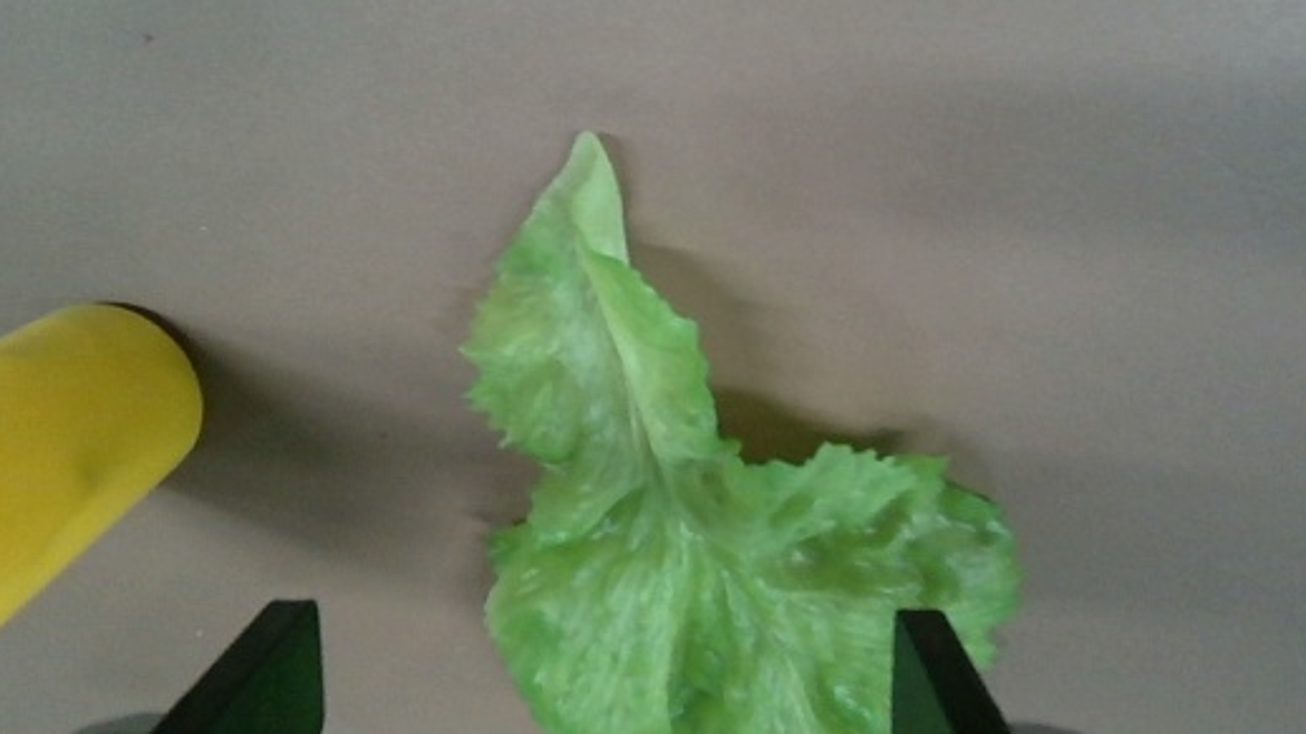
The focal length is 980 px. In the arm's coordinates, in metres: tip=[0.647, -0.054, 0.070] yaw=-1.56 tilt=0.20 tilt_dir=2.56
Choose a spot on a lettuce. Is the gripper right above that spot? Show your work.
Lettuce: pixel (692, 604)
Where the gripper would land: (656, 470)
Offset right in the image: about 0.007 m
Offset up in the image: about -0.036 m
Image right, in the arm's axes = (cos(yaw), sin(yaw)) = (cos(-1.56), sin(-1.56)) = (0.011, -1.000)
Image up, in the arm's axes = (-sin(yaw), cos(yaw)) = (1.000, 0.011)
Move = offset right * image right + offset up * image up = 0.007 * (0.011, -1.000) + (-0.036) * (1.000, 0.011) = (-0.036, -0.007) m
Target = tip + move = (0.647, -0.054) + (-0.036, -0.007) = (0.611, -0.061) m
Length of the move = sqrt((-0.036)^2 + (-0.007)^2) = 0.037 m
Lined up (within 0.02 m)? 0.037 >= 0.02, so no
